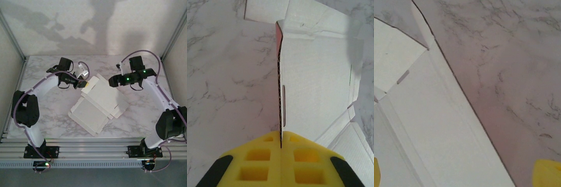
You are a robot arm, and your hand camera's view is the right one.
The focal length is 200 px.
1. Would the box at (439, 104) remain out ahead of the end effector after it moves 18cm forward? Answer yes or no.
No
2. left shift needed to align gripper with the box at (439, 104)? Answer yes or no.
Yes
